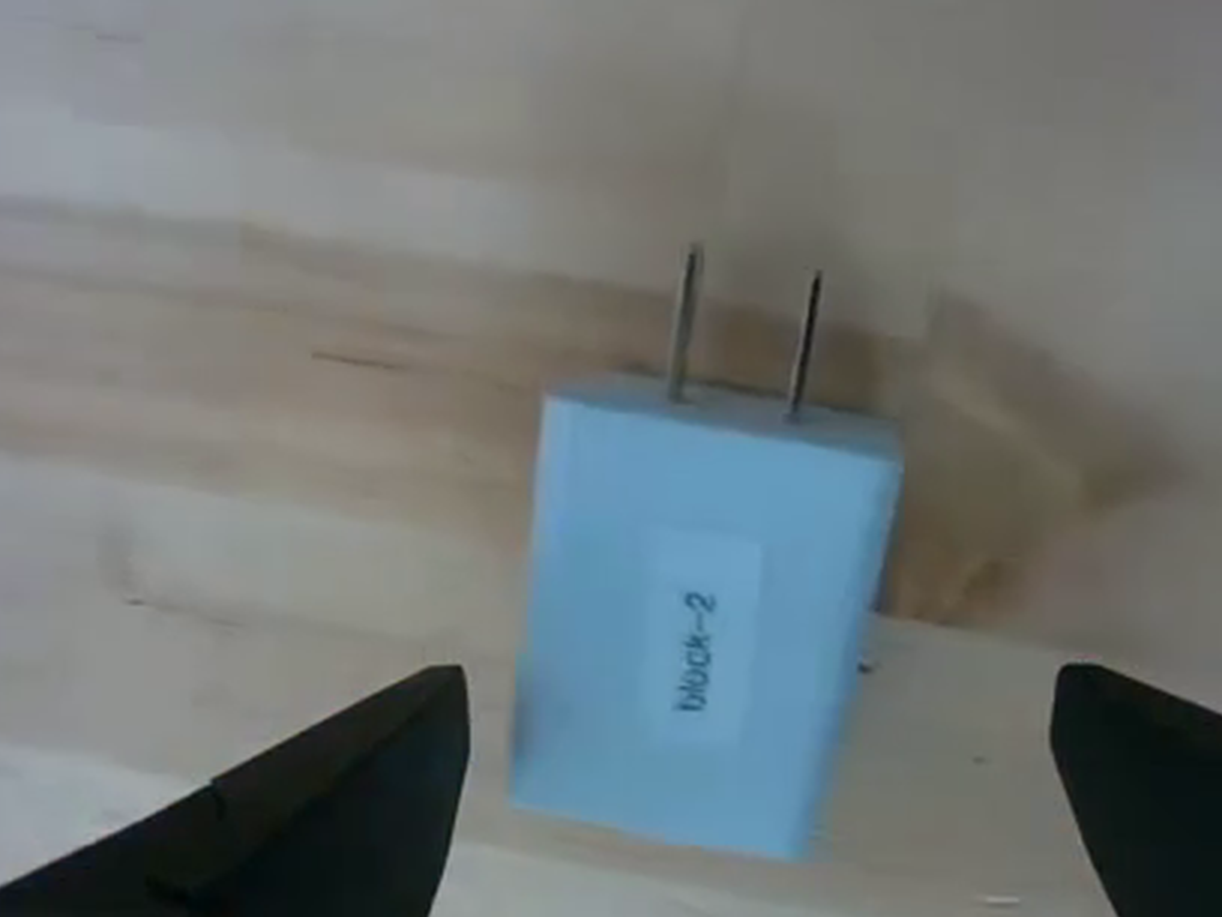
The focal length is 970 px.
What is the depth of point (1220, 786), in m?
0.078
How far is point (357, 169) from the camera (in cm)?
10.8
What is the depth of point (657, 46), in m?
0.102
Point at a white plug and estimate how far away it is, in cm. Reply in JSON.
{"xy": [714, 495], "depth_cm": 8.9}
